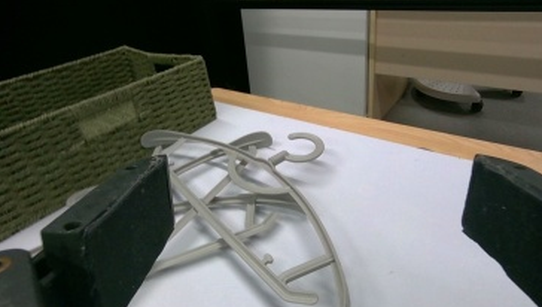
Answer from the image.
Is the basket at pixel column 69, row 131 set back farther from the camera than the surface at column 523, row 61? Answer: No.
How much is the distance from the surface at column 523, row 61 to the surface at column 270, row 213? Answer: Somewhere around 127.7 cm.
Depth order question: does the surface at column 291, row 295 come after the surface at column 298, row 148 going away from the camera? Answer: No.
